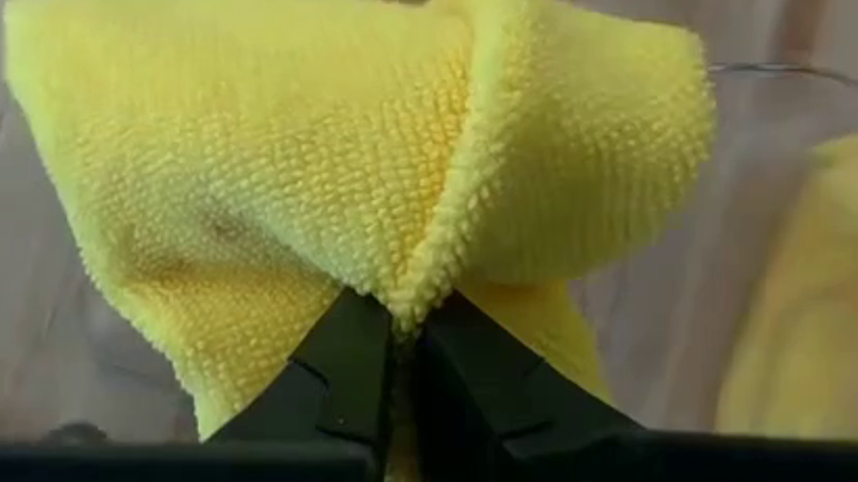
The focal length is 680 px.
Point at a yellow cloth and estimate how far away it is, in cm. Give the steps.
Position in the image: (312, 145)
Endpoints: (68, 211), (679, 200)
Apparent size = √((679 - 68)² + (211 - 200)²) = 611 px
Actual size ≈ 8.6 cm
Distance from the camera = focal length · actual size / apparent size = 680 · 8.6 / 611 = 9.6 cm
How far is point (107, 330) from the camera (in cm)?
28.1
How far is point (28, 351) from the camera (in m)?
0.28
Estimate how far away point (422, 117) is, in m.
0.09
